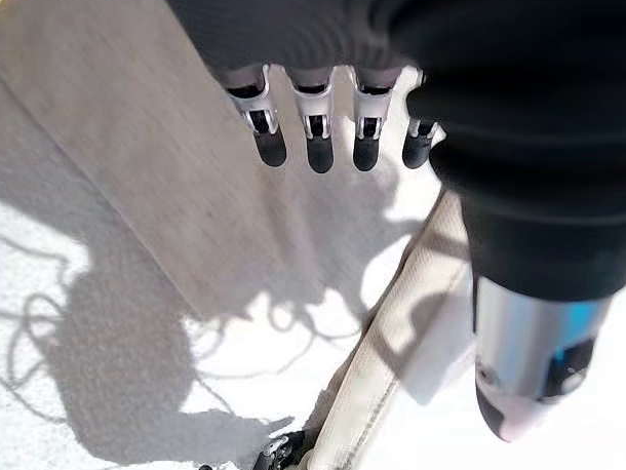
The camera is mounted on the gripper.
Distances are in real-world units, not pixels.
Going straight from the spot at pixel (197,396) to the spot at pixel (322,209) covers 22.4 centimetres.
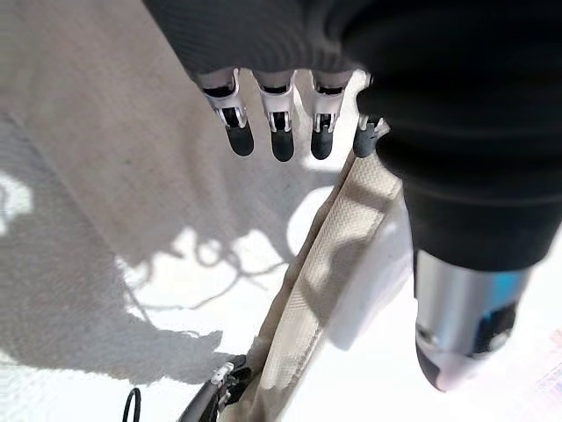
Going straight from the spot at pixel (482,172) to the spot at pixel (404,140) covers 1.8 centimetres.
